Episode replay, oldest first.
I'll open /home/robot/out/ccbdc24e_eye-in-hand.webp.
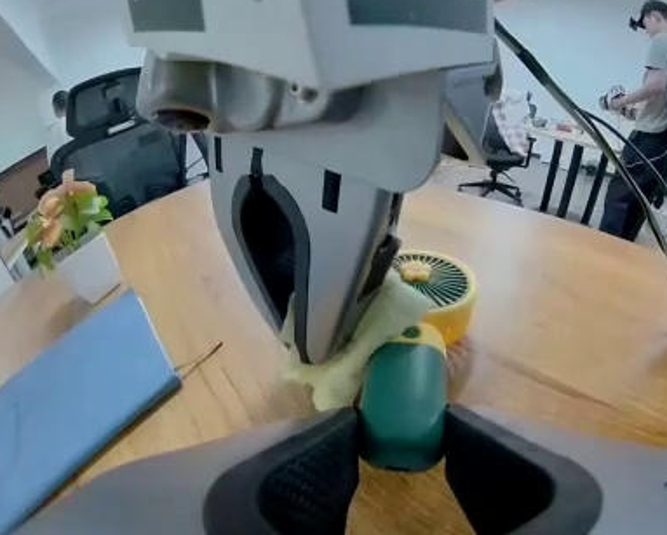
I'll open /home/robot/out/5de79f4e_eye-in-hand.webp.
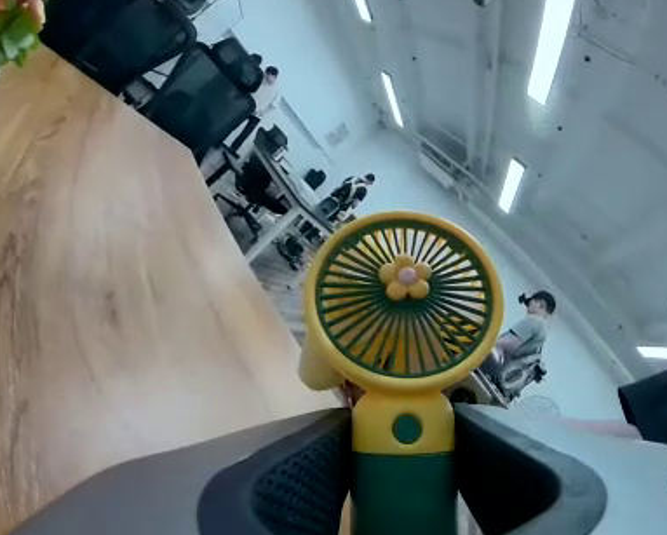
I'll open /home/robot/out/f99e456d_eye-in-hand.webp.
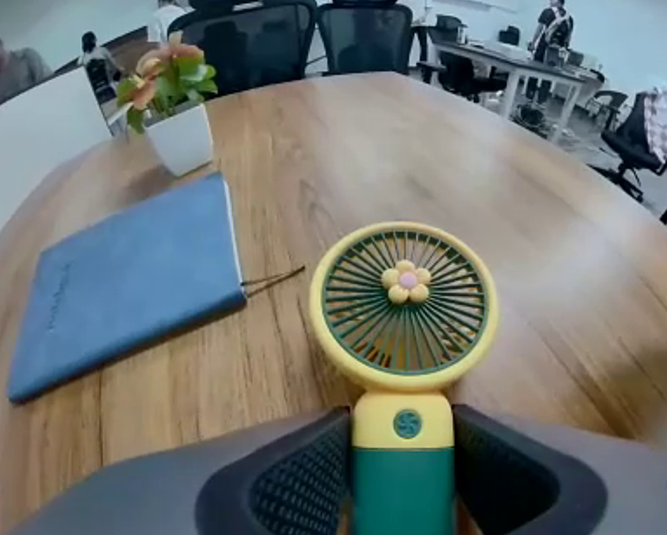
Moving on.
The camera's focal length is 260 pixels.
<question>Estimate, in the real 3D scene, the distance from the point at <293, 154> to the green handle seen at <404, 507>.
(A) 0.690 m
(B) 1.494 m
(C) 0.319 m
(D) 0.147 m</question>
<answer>(C)</answer>
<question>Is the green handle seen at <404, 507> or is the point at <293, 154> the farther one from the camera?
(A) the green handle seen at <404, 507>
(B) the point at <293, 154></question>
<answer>(B)</answer>
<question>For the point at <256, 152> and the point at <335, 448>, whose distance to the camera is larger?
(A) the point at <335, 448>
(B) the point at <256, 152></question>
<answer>(B)</answer>
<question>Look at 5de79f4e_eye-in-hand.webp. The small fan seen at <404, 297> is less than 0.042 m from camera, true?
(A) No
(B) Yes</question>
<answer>(A)</answer>
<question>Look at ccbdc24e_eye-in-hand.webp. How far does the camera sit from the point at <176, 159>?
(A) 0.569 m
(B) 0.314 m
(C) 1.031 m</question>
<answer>(C)</answer>
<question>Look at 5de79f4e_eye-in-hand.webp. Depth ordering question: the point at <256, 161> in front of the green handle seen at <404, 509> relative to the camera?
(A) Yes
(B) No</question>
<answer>(B)</answer>
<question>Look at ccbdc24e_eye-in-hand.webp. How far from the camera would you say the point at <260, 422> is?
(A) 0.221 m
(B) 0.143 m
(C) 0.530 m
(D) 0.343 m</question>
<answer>(B)</answer>
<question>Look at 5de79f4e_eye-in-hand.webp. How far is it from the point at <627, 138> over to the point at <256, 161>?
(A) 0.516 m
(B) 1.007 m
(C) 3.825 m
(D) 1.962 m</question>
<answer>(C)</answer>
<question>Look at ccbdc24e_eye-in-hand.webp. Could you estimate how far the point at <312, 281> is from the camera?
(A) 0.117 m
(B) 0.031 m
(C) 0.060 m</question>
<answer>(A)</answer>
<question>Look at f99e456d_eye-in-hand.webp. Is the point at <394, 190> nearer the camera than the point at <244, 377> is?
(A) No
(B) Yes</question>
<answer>(A)</answer>
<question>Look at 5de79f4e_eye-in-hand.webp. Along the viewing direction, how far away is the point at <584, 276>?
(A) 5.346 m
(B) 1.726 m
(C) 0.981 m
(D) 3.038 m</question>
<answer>(D)</answer>
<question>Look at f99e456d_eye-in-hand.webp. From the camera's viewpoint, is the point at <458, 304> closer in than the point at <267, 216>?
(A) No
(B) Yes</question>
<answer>(B)</answer>
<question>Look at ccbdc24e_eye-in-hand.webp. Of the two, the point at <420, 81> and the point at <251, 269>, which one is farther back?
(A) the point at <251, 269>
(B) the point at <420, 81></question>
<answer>(A)</answer>
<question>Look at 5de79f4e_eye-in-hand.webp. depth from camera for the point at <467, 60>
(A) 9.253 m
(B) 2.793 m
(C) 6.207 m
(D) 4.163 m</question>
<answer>(B)</answer>
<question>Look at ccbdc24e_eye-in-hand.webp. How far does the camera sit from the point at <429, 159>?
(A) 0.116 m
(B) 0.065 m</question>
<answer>(B)</answer>
